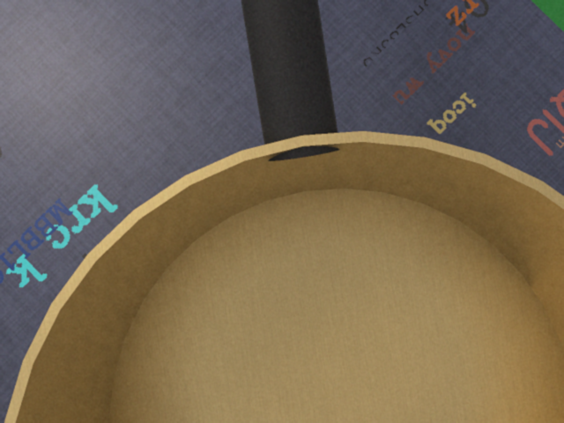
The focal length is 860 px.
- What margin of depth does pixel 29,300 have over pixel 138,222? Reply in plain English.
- Something like 11.2 centimeters.
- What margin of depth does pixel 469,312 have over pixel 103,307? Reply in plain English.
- Something like 5.8 centimeters.
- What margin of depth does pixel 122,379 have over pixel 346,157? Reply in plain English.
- Something like 8.1 centimeters.
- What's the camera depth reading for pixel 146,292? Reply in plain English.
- Looks like 34.5 centimeters.
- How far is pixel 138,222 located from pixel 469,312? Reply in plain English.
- Just about 16.0 centimeters.
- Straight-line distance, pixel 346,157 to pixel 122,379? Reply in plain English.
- Approximately 14.5 centimeters.
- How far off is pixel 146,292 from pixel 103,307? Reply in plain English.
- The distance is about 5.6 centimeters.
